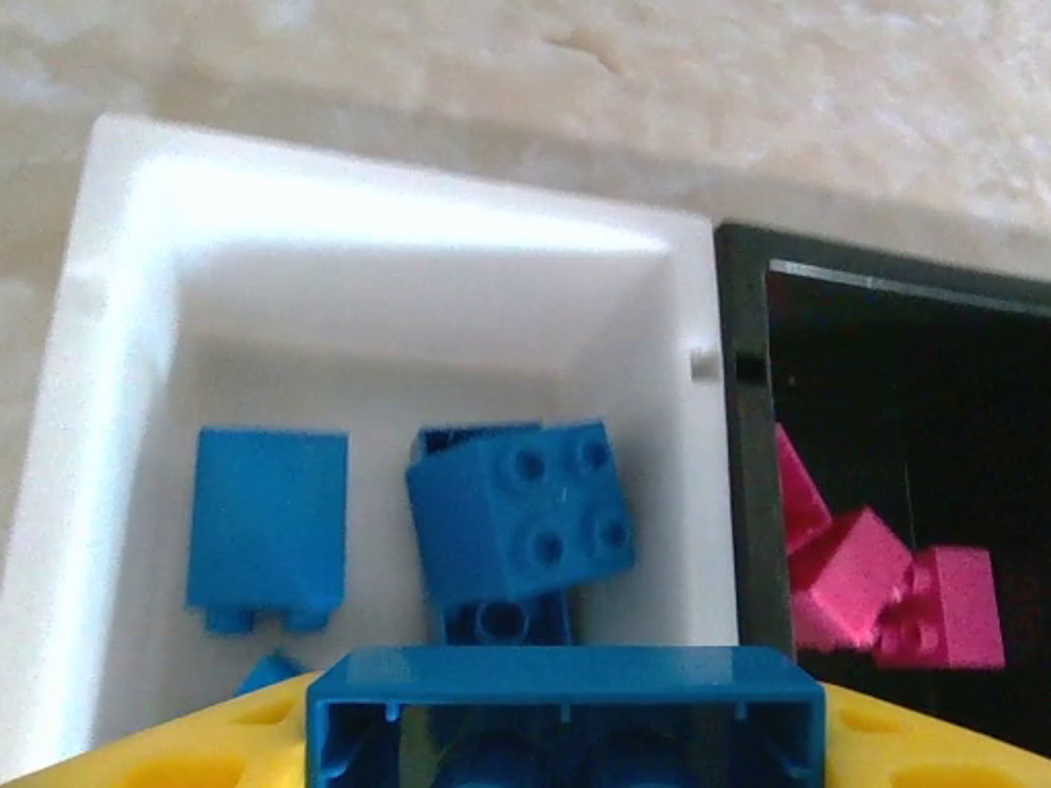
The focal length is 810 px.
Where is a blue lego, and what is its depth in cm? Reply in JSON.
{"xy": [272, 488], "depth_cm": 17.4}
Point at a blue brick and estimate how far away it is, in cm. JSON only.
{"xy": [519, 513], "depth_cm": 16.1}
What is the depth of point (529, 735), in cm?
8.2
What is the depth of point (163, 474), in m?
0.179
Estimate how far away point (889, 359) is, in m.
0.225
